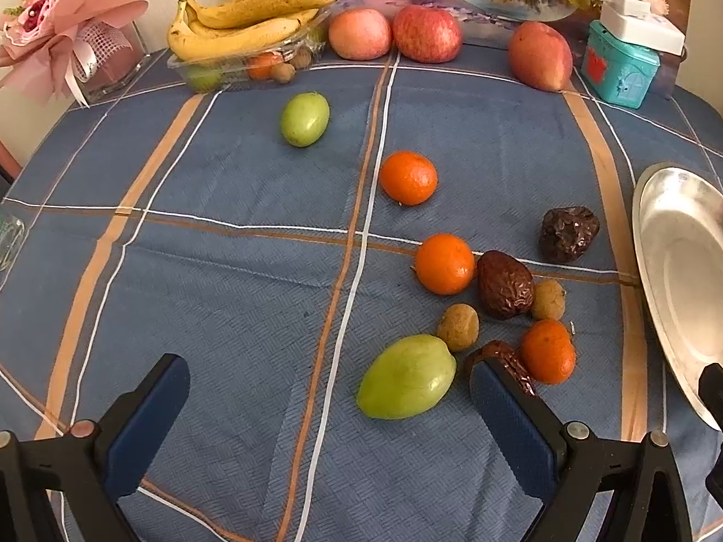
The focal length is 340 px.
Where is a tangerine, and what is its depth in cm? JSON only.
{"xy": [445, 258], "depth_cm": 17.9}
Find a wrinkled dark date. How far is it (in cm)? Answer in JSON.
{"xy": [567, 233], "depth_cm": 17.1}
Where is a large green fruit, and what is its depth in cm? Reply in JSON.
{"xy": [411, 375], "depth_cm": 14.8}
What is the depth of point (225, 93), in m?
0.350
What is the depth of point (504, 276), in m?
0.168
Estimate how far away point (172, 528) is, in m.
0.144
